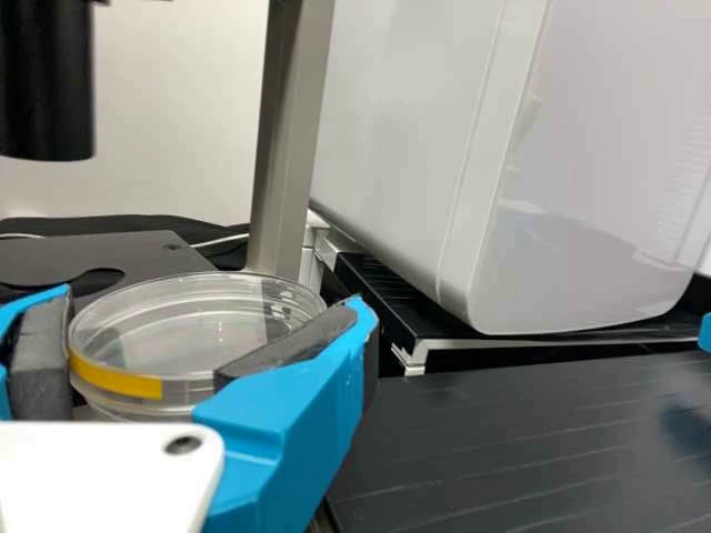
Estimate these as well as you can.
Is point (x=451, y=401) farther from the camera than point (x=434, y=242), or is it the other way around?

Point (x=434, y=242)

Is point (x=384, y=103) farther from the camera than point (x=277, y=112), or is it the other way around?

Point (x=384, y=103)

Is point (x=468, y=301) farther from the camera than point (x=346, y=103), or is it the other way around?

Point (x=346, y=103)

How far do you reckon point (x=451, y=401) is from point (x=384, y=103)? Roughly is fine.

23 centimetres

What's the distance from my viewpoint to point (x=533, y=146)? Roughly is fine.

28 centimetres

